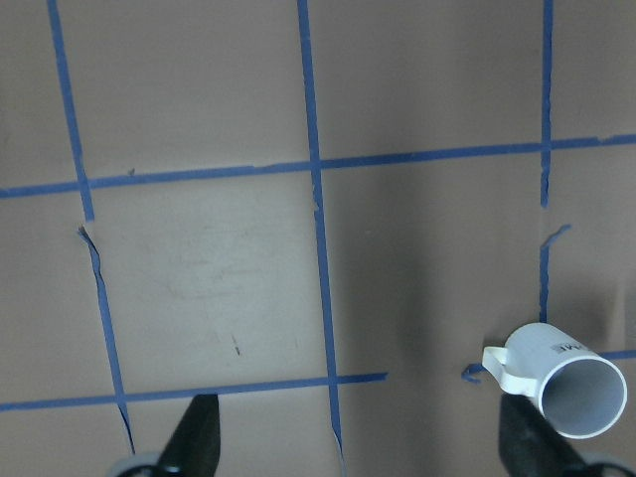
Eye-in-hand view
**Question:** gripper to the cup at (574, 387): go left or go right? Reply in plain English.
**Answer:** In the photo, the cup at (574, 387) is found to the right of the gripper.

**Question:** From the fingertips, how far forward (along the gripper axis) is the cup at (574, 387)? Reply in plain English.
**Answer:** The fingertips would come level with the cup at (574, 387) after a forward move of 31cm.

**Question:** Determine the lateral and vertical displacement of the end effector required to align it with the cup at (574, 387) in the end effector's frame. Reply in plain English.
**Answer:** In the end effector's frame, pointing the fingers straight at the cup at (574, 387) calls for a shift of 25cm right and 13cm down.

